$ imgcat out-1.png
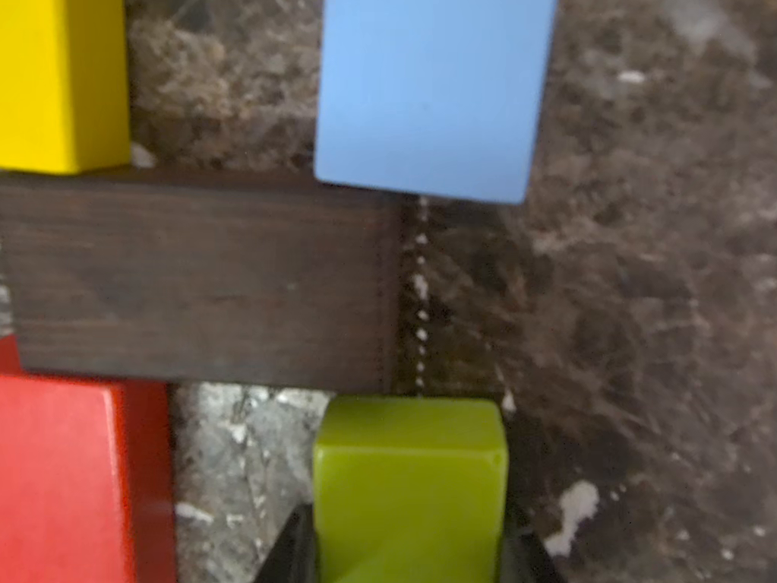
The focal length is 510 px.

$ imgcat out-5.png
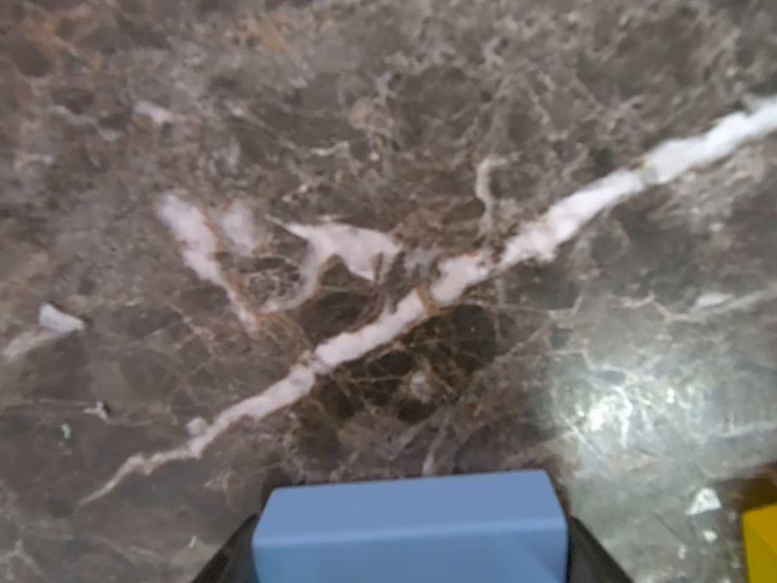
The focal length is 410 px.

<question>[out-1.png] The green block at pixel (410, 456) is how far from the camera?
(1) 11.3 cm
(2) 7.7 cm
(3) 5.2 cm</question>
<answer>(2)</answer>
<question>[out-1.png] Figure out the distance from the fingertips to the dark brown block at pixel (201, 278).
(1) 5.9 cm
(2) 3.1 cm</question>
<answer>(1)</answer>
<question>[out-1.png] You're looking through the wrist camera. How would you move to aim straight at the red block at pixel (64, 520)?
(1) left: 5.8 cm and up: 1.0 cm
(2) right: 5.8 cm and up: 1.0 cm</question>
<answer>(1)</answer>
